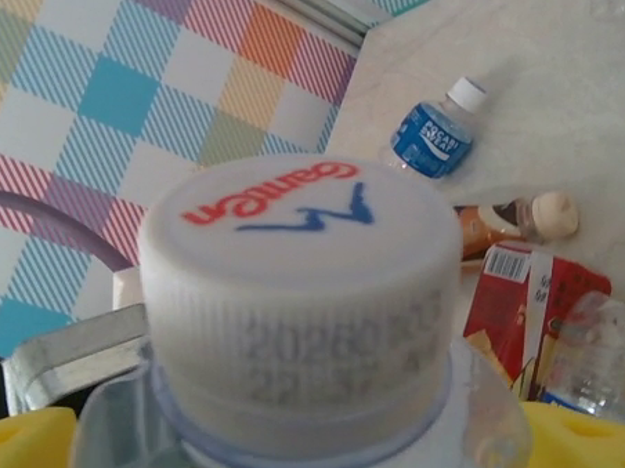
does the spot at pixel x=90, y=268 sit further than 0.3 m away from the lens yes
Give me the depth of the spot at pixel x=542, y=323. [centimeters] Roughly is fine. 33 cm
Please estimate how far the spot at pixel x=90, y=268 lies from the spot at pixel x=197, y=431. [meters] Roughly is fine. 0.71 m
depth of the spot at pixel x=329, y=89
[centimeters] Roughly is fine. 87 cm
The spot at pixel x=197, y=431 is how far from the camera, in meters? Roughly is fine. 0.07 m
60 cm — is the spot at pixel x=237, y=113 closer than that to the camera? no
